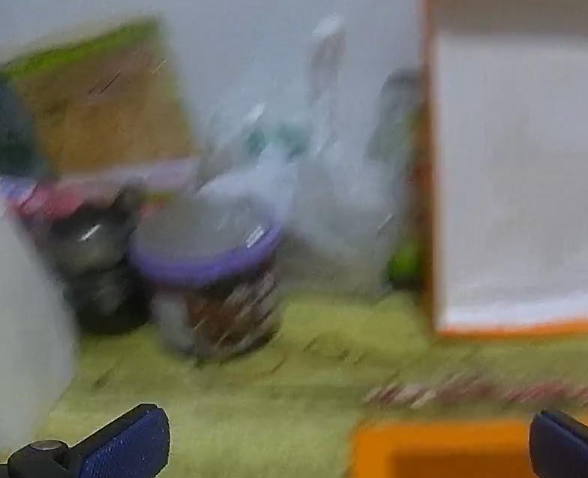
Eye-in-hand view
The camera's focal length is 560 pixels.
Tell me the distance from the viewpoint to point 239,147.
The distance from the camera to point 239,147 is 45.3 centimetres.
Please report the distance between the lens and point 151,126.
The image puts point 151,126 at a depth of 49.1 centimetres.
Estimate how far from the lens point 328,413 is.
Seen from the camera, point 328,413 lies at a depth of 34.1 centimetres.
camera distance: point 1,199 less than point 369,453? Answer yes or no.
no
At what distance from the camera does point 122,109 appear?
In this image, the depth of point 122,109 is roughly 48.4 centimetres.
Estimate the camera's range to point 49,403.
In camera coordinates, point 49,403 has a depth of 34.6 centimetres.
